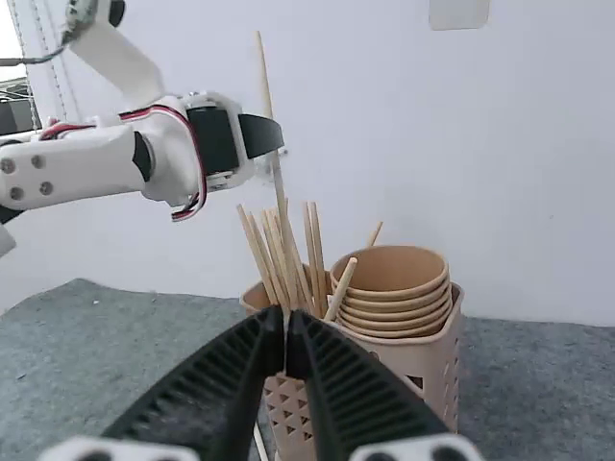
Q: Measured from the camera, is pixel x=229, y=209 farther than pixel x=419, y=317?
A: yes
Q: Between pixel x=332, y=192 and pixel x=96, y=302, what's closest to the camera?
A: Pixel x=332, y=192 sits closer.
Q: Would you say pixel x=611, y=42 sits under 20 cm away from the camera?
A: no
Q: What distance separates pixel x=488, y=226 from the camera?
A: Roughly 49 cm from the viewpoint.
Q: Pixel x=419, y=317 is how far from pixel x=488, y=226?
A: About 29 cm, straight-line.
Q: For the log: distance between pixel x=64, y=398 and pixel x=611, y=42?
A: Roughly 66 cm.
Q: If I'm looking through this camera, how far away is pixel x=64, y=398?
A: 49 cm.
